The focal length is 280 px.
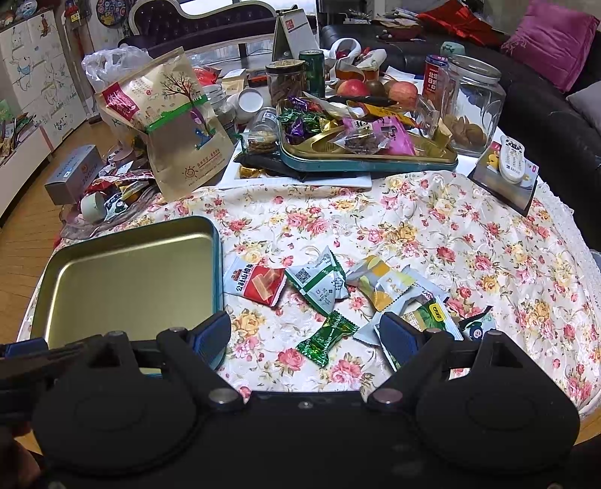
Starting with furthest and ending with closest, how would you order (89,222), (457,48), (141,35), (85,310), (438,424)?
(141,35), (457,48), (89,222), (85,310), (438,424)

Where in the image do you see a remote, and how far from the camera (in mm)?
[513,160], 342 mm

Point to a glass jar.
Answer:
(475, 105)

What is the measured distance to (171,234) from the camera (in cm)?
34.4

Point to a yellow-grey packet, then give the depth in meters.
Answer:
[379, 284], 0.264 meters

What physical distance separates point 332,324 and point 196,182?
0.290 metres

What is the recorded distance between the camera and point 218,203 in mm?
365

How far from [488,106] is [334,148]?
0.302 metres

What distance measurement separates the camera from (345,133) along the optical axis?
374 millimetres

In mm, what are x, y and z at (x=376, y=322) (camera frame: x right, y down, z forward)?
(64, 70, 250)

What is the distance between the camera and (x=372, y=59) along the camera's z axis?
59.0cm

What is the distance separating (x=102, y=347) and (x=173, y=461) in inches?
2.11

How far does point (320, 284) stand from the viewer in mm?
269

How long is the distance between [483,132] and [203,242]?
510 mm

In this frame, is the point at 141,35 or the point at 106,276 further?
the point at 141,35

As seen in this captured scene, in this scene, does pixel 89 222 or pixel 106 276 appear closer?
pixel 106 276

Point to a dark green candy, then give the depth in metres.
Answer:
(327, 339), 0.245 metres

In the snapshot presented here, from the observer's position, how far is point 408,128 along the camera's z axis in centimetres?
44.5

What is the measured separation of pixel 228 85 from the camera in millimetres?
532

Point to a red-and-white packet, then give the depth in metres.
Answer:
(259, 284), 0.290 metres

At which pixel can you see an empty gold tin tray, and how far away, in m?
(216, 263), 0.290 m

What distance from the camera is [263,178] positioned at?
0.413 m

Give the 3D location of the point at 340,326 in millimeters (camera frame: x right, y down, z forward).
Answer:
(31, 75, 259)
